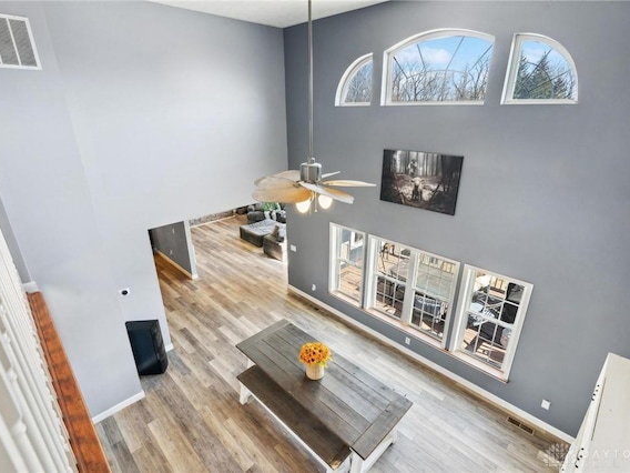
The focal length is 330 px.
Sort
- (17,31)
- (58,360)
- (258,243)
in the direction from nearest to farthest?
(58,360)
(17,31)
(258,243)

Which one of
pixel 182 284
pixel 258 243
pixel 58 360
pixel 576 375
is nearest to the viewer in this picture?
pixel 58 360

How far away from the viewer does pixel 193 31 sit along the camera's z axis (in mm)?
4638

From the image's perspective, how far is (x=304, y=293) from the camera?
23.8ft

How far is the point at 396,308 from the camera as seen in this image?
574cm

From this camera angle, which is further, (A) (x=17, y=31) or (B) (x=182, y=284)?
(B) (x=182, y=284)

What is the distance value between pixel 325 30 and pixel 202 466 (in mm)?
6212

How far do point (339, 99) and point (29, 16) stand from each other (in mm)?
3818

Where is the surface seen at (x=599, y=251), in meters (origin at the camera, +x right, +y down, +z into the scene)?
(2.94, 0.15, 3.44)

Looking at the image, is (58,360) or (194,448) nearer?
(58,360)

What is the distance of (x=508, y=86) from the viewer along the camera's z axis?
3681 millimetres

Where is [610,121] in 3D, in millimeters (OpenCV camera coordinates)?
(2779, -1080, 3126)

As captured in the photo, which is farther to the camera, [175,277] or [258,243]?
[258,243]

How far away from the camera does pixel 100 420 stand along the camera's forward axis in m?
4.44

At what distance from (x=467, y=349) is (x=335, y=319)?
8.12 feet

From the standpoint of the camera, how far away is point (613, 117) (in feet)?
10.2

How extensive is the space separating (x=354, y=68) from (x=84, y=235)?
432 centimetres

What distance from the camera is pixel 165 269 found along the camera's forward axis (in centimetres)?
879

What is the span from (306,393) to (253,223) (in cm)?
796

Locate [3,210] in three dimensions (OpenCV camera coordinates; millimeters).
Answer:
(-3014, -253, 3153)

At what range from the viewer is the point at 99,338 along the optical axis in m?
4.13

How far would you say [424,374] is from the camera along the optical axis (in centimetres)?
523

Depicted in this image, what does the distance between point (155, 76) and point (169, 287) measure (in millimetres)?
5005
